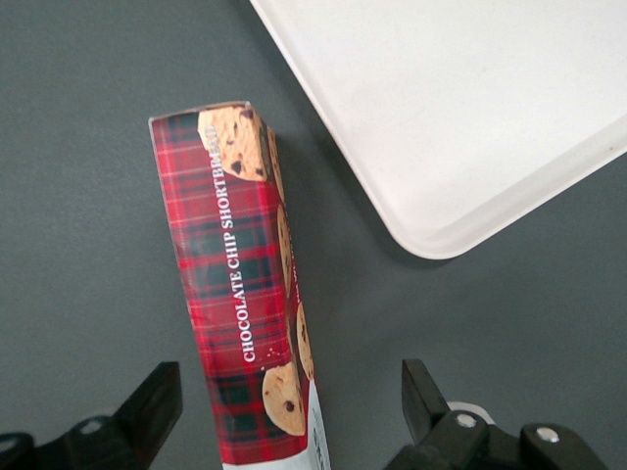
Nearer to camera: the point at (149, 392), or the point at (340, 150)?
Options: the point at (340, 150) | the point at (149, 392)
the point at (149, 392)
Give the depth of the point at (234, 358) relative to the camera.
Options: 8.6 centimeters | 14.9 centimeters | 5.0 centimeters
14.9 centimeters
i need the depth for the point at (358, 117)
Options: 12.7 centimeters | 22.5 centimeters
22.5 centimeters
Report the depth value at the point at (246, 70).
Options: 22.2 centimeters | 48.7 centimeters
22.2 centimeters
What depth does the camera see the point at (507, 242) at?
Options: 54.4 centimeters | 36.0 centimeters | 23.9 centimeters
23.9 centimeters
Depth to the point at (272, 160), please.
Options: 11.3 centimeters | 18.7 centimeters
18.7 centimeters
How long would a straight line from the point at (149, 392) to the point at (358, 117) be?
Options: 8.3 centimeters | 17.7 centimeters
17.7 centimeters
How far from the point at (272, 160) is the point at (234, 358)?
Options: 17.0 centimeters | 9.4 centimeters
9.4 centimeters
